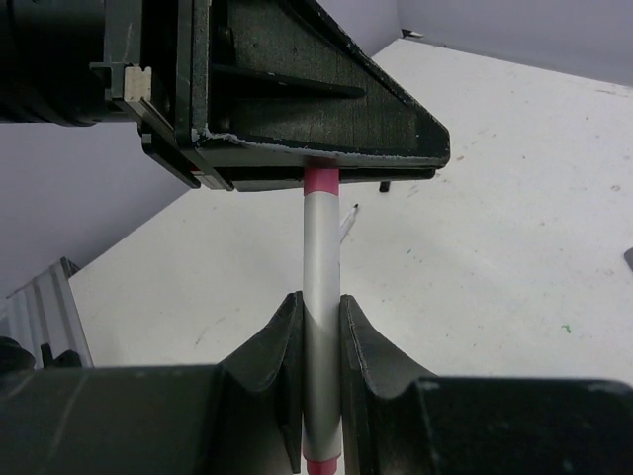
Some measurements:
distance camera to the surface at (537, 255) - 0.370 m
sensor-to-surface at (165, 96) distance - 0.103 m
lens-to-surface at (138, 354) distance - 0.443 m
